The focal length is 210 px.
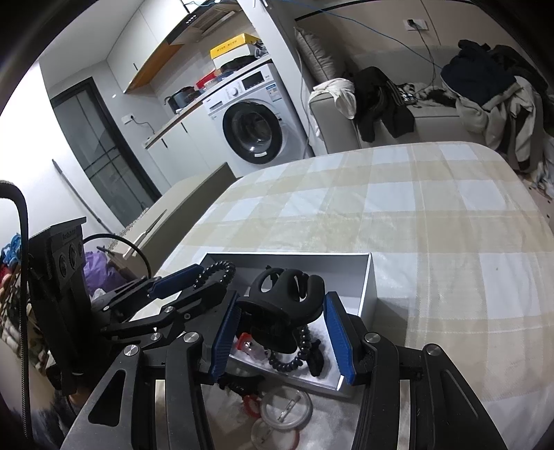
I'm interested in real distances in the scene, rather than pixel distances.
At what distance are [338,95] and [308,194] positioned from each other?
2.449 feet

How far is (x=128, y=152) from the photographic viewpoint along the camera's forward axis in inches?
68.58

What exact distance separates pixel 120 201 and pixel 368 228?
244.0cm

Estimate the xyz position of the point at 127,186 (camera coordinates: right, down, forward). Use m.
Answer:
(-1.708, -0.586, 1.823)

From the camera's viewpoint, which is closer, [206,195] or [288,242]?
[288,242]

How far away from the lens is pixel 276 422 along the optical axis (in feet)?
0.426

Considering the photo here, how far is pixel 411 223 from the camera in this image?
0.752 feet

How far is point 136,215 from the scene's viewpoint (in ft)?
6.426

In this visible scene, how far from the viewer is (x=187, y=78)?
5.334ft

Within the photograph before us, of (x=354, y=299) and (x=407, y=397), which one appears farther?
(x=354, y=299)

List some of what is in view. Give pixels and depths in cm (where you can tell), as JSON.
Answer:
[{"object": "checked table", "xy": [415, 208], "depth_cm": 24.3}, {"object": "grey open box", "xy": [367, 294], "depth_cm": 13.1}, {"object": "black spiral tie", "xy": [294, 360]}]

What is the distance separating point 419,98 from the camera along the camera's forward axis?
2.579 ft

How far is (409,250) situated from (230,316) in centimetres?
19.9

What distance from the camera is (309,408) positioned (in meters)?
0.132

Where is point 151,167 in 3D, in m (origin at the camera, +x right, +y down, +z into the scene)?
(-1.521, -0.843, 2.022)

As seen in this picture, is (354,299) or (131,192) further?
(131,192)

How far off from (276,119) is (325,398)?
132.9 cm

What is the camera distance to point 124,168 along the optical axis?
1757 mm
